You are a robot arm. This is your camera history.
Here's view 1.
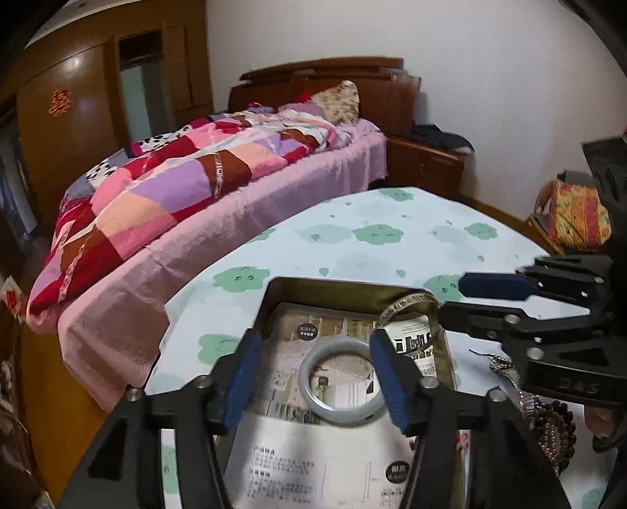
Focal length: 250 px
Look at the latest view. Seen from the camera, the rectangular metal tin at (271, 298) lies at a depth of 22 cm.
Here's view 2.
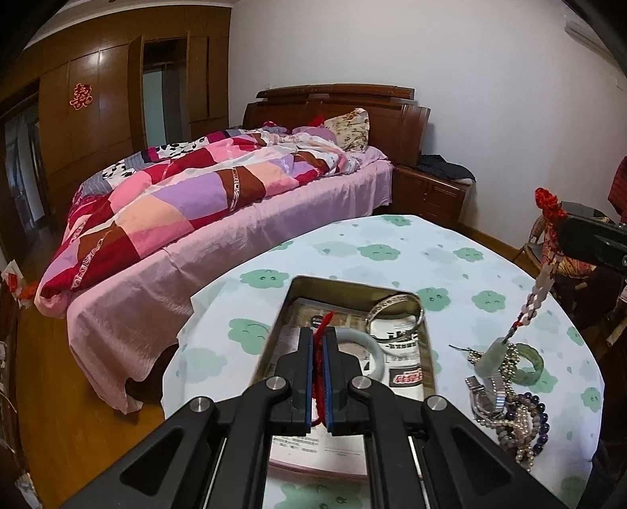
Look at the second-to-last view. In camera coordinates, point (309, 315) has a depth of 23 cm.
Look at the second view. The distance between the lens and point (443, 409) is 6 cm.
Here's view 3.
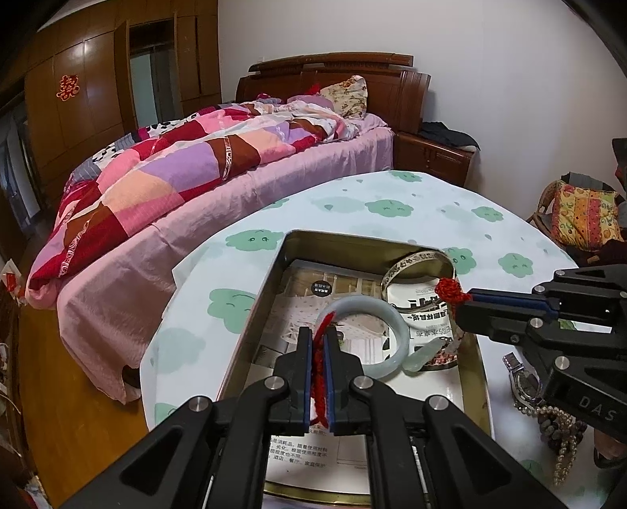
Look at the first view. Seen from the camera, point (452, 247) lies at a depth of 31 cm.
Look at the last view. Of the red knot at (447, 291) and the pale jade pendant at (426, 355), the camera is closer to the red knot.
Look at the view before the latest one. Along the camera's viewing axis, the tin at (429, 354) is 19 cm out.
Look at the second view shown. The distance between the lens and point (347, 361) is 9 cm.
